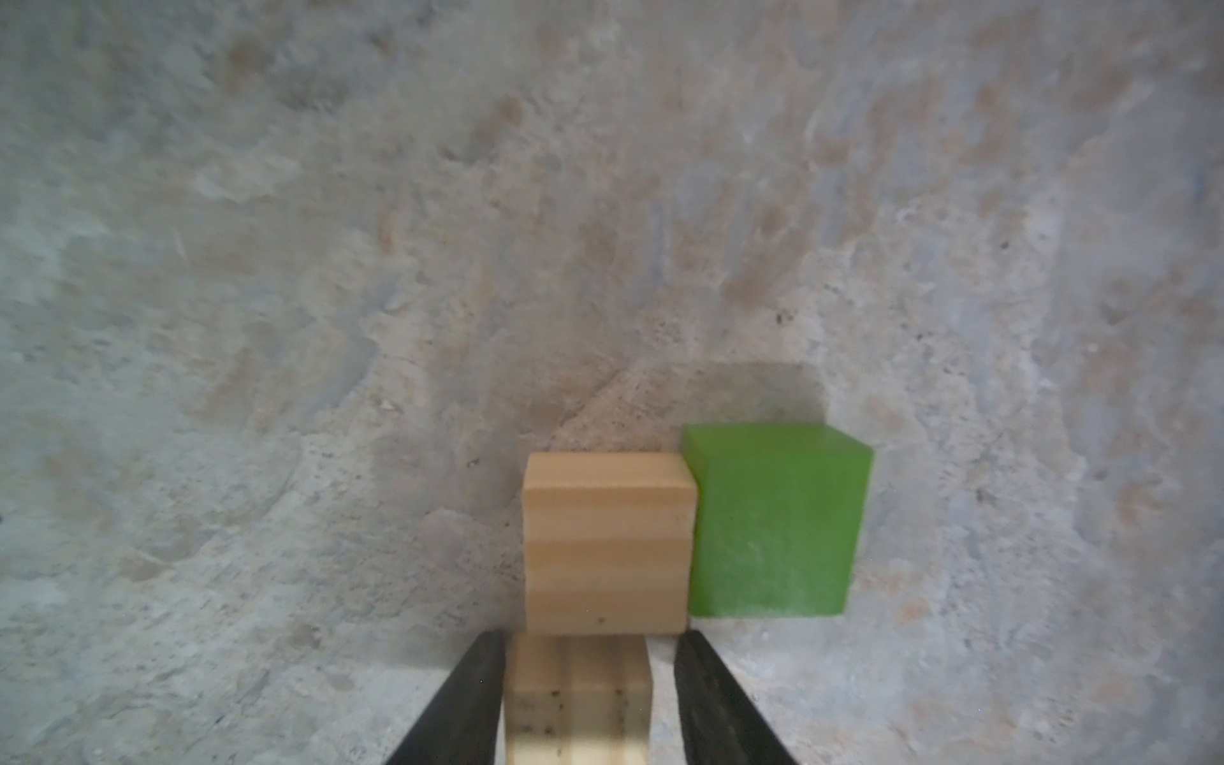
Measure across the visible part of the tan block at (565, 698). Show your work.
Actual span ≈ 2.8 cm
Edges: (503, 698), (651, 698)
Apparent span = 651 − 503 = 148 px
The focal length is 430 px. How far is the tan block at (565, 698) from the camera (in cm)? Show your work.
Distance = focal length × actual span / apparent span = 430 × 2.8 / 148 = 8.1 cm
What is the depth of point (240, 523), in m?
0.087
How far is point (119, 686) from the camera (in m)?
0.097
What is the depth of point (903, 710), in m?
0.107
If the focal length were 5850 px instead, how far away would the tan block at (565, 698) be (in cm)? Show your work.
Distance = focal length × actual span / apparent span = 5850 × 2.8 / 148 = 110.7 cm
